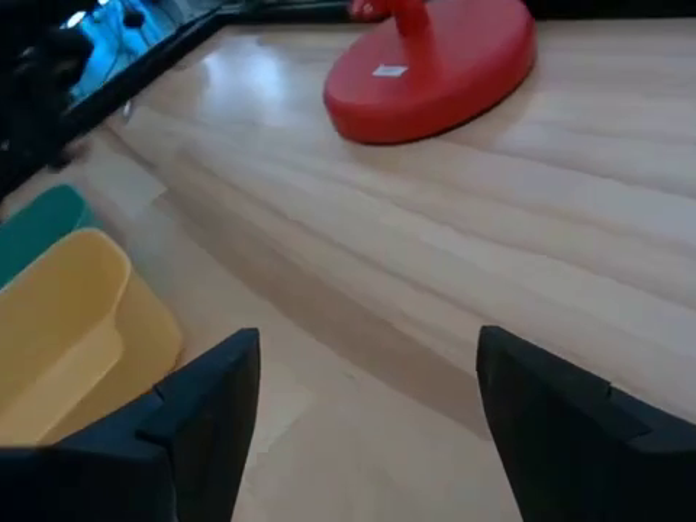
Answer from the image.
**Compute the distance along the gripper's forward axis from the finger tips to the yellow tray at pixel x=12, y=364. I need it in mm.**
142 mm.

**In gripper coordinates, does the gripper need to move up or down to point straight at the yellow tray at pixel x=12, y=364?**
Down.

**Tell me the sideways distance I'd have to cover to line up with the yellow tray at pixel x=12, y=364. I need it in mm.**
193 mm left.

